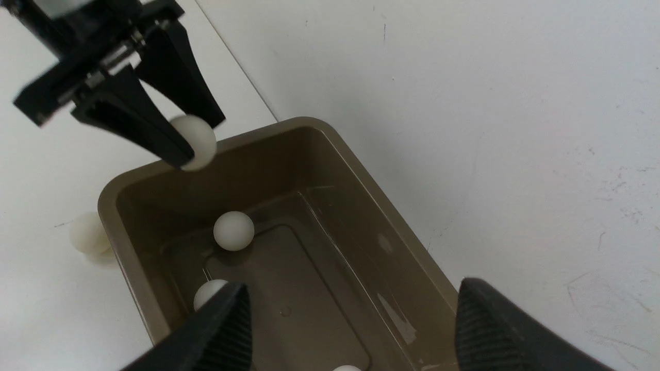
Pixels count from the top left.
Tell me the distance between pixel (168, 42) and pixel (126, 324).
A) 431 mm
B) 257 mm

B)

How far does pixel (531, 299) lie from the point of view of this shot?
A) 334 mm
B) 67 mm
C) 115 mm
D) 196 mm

A)

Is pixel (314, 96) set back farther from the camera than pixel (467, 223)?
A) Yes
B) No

A)

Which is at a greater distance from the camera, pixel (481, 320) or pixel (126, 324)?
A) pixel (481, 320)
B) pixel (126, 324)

B)

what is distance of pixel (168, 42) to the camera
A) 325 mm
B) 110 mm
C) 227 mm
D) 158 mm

A)

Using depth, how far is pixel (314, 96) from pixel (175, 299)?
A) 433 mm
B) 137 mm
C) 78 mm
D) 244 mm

D)

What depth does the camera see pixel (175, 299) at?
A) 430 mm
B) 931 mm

A)

